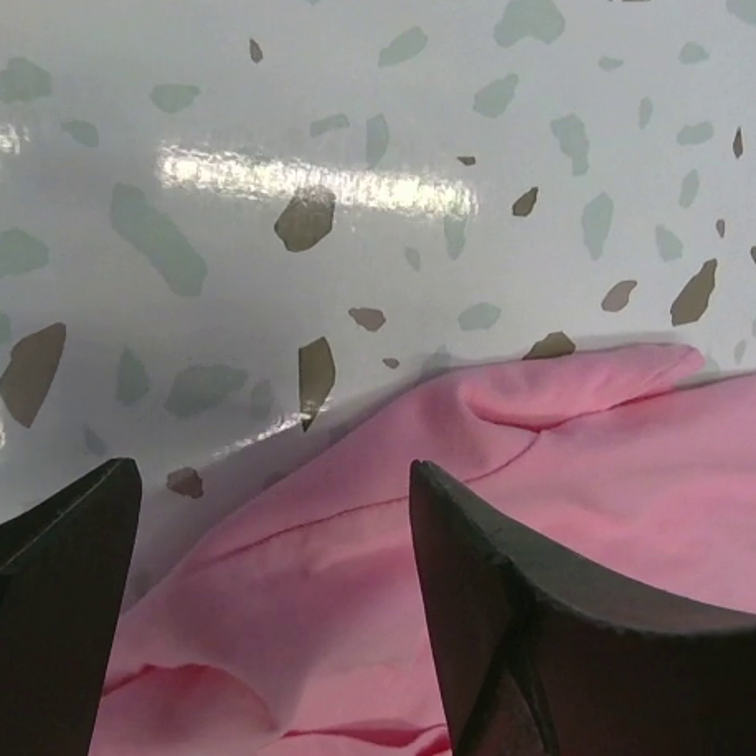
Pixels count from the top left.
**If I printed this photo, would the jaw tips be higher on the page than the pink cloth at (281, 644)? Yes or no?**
yes

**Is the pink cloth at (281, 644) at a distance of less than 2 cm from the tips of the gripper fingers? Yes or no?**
no

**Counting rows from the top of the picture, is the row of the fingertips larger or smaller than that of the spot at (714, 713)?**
smaller

